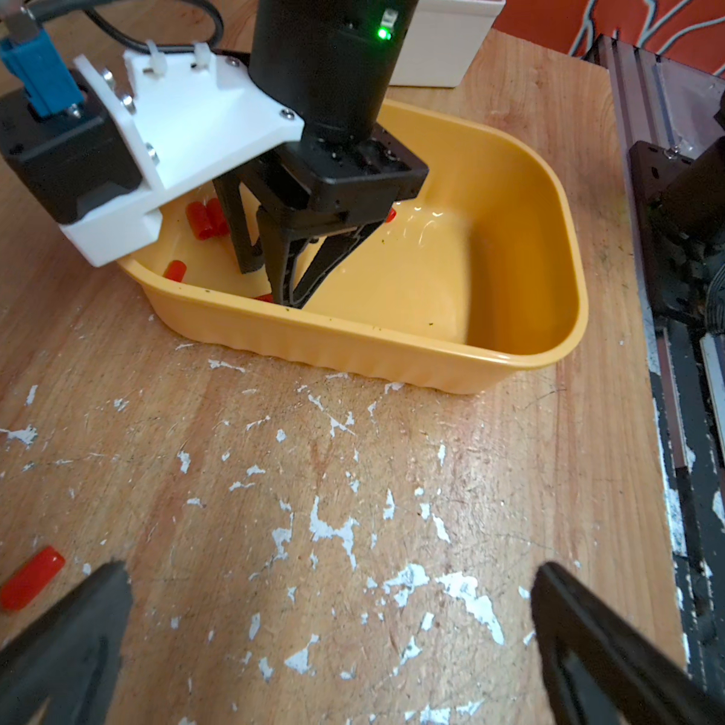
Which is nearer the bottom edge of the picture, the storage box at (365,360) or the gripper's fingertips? The gripper's fingertips.
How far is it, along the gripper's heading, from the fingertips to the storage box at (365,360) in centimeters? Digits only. 12.6
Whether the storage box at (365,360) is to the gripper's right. Yep.
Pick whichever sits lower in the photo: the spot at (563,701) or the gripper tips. The spot at (563,701).
